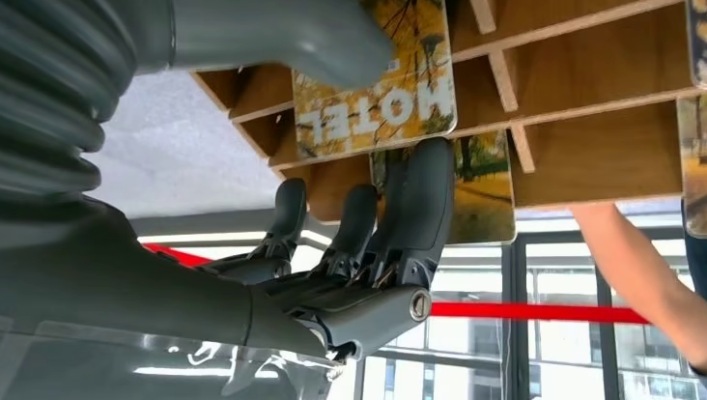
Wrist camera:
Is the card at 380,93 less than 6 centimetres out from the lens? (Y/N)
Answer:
N
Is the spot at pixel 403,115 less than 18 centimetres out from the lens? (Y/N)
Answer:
Y
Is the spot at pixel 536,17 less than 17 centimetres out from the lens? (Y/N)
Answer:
Y
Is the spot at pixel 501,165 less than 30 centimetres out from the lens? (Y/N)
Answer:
Y
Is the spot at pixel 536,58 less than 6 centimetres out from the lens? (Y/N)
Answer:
N
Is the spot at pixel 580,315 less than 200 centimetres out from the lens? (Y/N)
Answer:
Y
